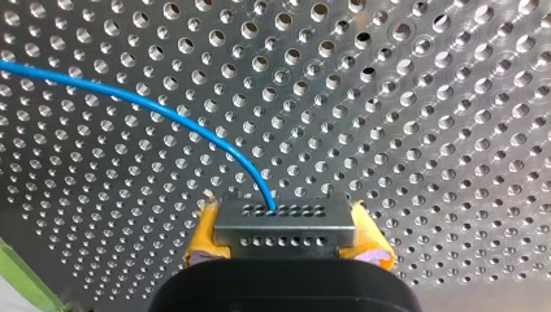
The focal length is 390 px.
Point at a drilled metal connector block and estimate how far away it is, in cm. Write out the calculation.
Pixel: (303, 230)
Edges: (214, 227), (352, 225)
Apparent size = √((352 − 214)² + (227 − 225)²) = 138 px
Actual size ≈ 4.0 cm
Distance from the camera = focal length × actual size / apparent size = 390 × 4.0 / 138 = 11.3 cm
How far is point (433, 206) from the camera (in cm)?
27.7
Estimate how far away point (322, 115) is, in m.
0.25
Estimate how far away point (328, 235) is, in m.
0.11
